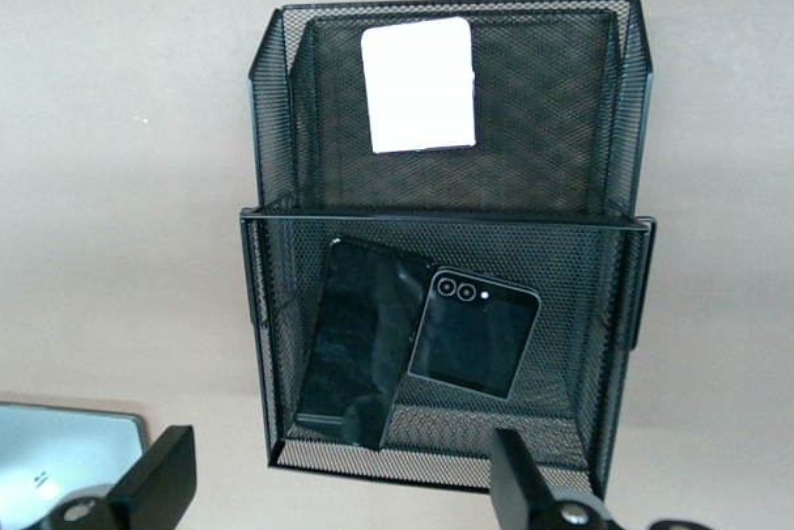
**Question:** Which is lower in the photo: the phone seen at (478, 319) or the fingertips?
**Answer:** the fingertips

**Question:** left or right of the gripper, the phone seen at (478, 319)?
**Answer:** right

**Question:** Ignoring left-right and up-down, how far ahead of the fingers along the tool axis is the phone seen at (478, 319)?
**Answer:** 17.2 cm

